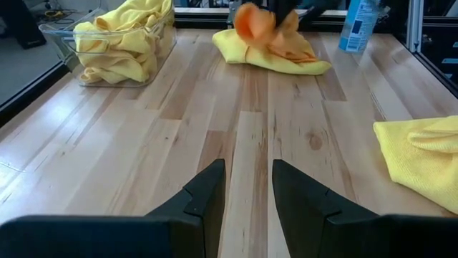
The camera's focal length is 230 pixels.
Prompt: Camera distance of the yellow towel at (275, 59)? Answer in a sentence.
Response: The depth is 17.3 inches.

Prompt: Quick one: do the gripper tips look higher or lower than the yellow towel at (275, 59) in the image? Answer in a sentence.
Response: In the image, the gripper tips appear lower than the yellow towel at (275, 59).

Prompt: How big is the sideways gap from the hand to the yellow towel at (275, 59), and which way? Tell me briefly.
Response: Around 2.9 inches to the right.

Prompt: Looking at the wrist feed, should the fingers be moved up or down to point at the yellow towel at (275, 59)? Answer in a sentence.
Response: Move up in the image.

